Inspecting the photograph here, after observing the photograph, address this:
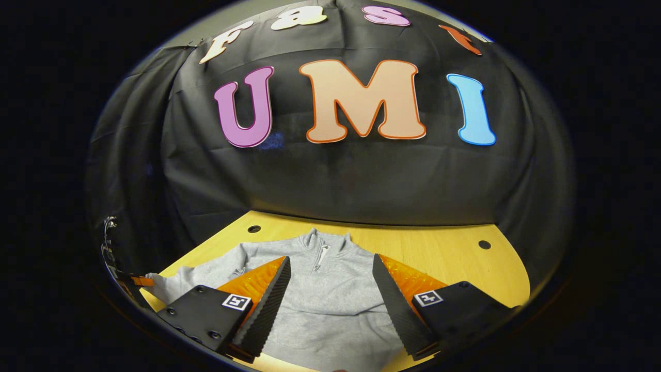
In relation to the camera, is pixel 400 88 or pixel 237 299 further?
pixel 400 88

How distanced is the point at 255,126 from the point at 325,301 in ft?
2.025

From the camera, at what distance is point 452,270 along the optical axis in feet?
0.993

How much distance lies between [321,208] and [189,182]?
66.9 centimetres

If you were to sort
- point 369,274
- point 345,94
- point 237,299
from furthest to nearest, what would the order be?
1. point 345,94
2. point 369,274
3. point 237,299

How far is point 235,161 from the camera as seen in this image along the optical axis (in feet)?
1.916

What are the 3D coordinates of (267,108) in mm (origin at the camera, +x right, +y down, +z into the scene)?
(-214, -313, 466)

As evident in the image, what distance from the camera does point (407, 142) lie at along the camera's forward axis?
44.5cm

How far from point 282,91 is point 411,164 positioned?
49.8 cm

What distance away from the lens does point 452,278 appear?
0.279 meters

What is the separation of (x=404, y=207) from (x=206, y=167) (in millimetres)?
828

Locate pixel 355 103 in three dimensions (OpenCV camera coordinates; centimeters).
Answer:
(7.1, -29.5, 42.9)

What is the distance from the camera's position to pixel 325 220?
2.099 feet

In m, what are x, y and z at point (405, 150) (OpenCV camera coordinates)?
(0.226, -0.137, 0.455)

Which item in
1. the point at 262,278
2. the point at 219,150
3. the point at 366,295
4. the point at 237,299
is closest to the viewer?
the point at 237,299

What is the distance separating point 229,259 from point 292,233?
0.255 m

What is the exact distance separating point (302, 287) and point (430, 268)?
33.4 cm

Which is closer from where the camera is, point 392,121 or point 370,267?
point 370,267

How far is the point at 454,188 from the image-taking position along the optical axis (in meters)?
0.445

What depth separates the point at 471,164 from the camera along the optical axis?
40.1cm

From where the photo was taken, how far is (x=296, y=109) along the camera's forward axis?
1.520 ft

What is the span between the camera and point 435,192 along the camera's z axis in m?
0.470
